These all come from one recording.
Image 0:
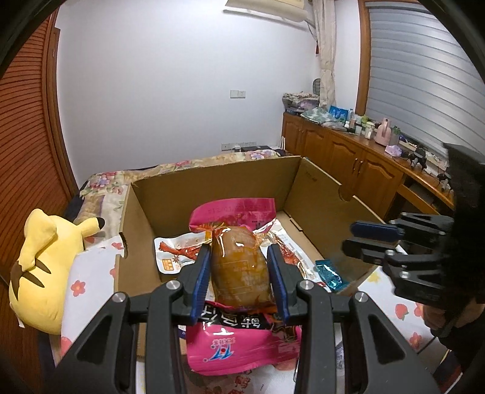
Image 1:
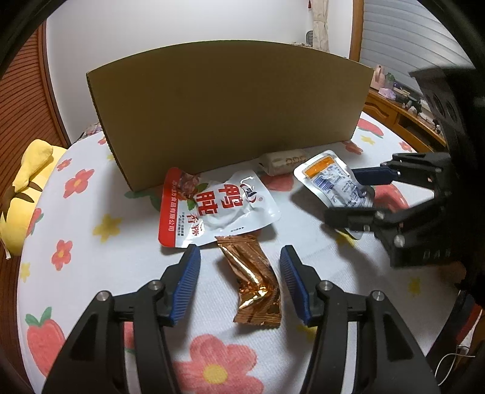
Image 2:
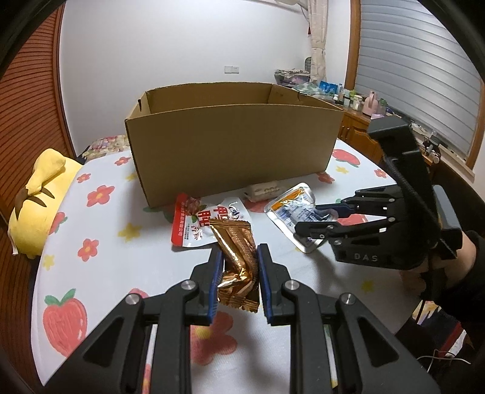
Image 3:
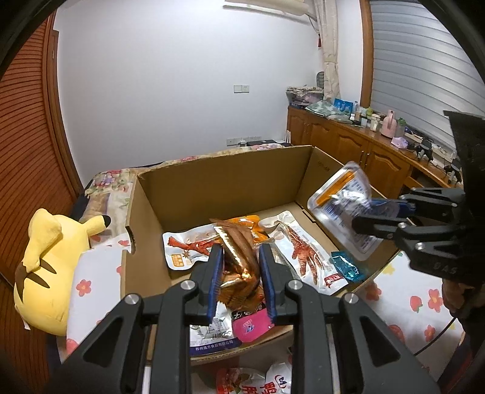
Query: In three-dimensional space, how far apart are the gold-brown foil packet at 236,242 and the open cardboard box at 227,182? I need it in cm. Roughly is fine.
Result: about 19 cm
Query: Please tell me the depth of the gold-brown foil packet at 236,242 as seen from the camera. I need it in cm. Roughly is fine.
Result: about 11 cm
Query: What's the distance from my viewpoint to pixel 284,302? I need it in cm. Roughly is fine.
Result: about 7 cm
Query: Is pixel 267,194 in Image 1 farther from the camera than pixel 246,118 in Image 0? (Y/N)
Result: N
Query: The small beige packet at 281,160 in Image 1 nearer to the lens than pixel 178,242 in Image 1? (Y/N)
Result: N
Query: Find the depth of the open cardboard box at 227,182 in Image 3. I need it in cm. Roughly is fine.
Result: about 30 cm
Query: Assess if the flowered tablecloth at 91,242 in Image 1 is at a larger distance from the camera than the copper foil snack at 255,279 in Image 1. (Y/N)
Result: Y
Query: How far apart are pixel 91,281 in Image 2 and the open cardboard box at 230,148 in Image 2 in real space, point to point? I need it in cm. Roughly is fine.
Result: about 22 cm
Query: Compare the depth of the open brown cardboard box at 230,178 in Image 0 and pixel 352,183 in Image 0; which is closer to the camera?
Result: the open brown cardboard box at 230,178 in Image 0
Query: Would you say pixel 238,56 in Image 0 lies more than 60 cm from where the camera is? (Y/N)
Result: Y
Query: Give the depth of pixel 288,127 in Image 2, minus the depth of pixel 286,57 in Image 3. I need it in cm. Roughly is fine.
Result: -136 cm
